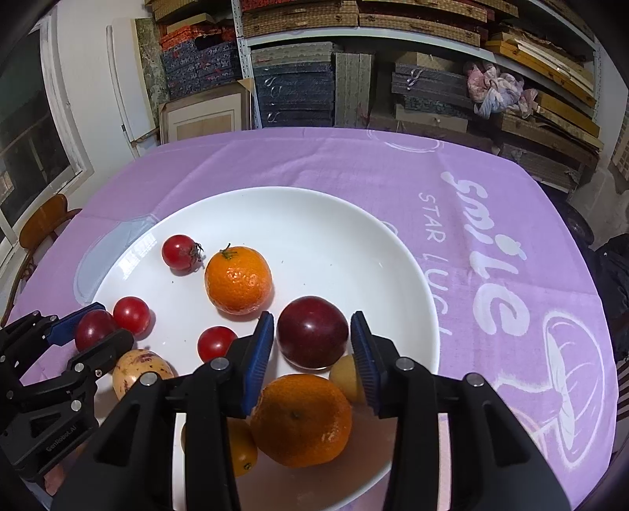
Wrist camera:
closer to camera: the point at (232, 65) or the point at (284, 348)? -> The point at (284, 348) is closer.
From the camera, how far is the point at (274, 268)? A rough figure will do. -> Estimated at 19 cm.
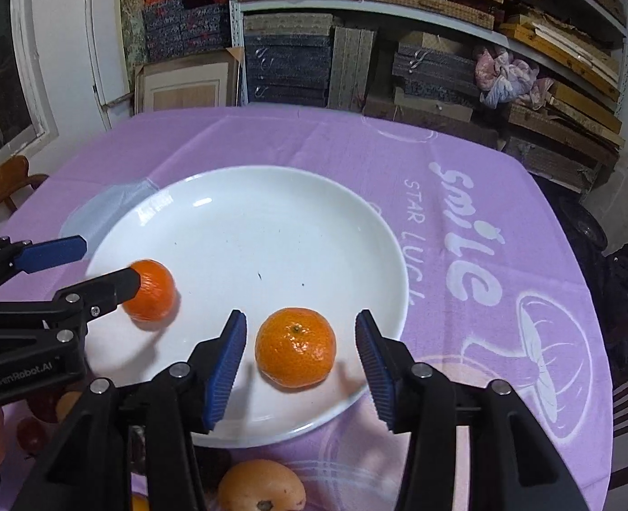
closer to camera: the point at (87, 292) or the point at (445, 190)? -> The point at (87, 292) is closer.
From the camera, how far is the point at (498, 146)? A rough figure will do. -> Estimated at 99 cm.
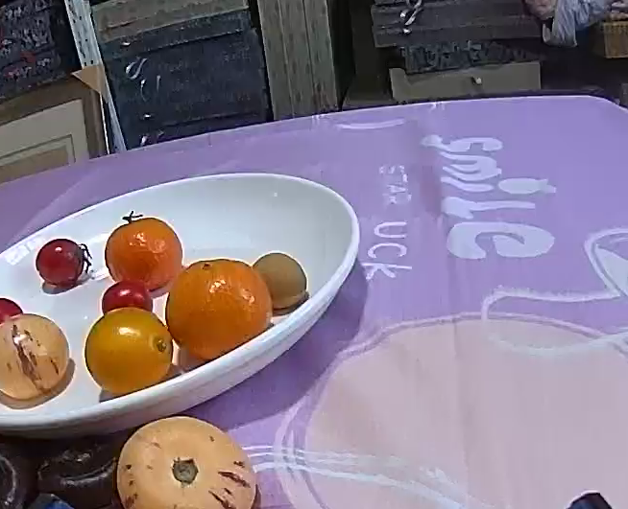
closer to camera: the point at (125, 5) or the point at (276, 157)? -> The point at (276, 157) is closer.
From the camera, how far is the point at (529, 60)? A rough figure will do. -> Estimated at 127 cm.
